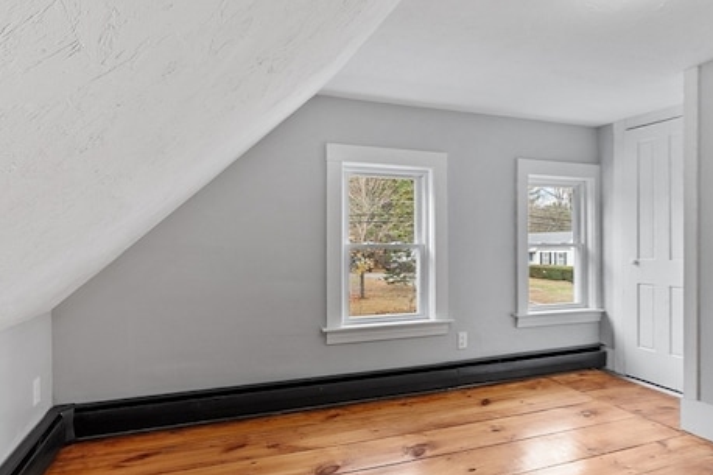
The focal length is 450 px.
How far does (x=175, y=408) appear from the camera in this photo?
2.69 meters

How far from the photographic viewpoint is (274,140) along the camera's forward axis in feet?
9.67

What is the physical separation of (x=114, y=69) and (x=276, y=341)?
8.54ft

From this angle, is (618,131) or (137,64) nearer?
(137,64)

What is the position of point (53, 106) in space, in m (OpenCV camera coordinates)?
(-0.31, -0.13, 0.46)

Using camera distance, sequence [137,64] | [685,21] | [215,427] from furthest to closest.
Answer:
[215,427] → [685,21] → [137,64]

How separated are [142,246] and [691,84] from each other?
3.38 meters

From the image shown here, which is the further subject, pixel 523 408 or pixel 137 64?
pixel 523 408

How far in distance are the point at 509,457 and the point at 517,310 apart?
4.86ft

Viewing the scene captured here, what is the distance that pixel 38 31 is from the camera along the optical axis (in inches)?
13.6

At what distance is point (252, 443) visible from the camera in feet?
8.10

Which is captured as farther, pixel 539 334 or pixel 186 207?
pixel 539 334

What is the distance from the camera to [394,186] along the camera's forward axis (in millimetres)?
3347

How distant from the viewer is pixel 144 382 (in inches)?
105

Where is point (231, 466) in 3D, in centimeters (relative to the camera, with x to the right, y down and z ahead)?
(-62, 114, 223)

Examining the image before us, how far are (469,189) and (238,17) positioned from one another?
120 inches

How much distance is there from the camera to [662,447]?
7.90 feet

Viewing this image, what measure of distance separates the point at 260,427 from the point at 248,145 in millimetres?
1638

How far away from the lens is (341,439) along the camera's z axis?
250 centimetres

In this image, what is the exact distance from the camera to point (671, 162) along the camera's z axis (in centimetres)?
332

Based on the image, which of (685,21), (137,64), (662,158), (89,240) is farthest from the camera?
(662,158)

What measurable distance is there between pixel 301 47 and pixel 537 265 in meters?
3.26

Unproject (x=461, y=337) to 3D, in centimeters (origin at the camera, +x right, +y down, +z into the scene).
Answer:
(80, 76, 340)
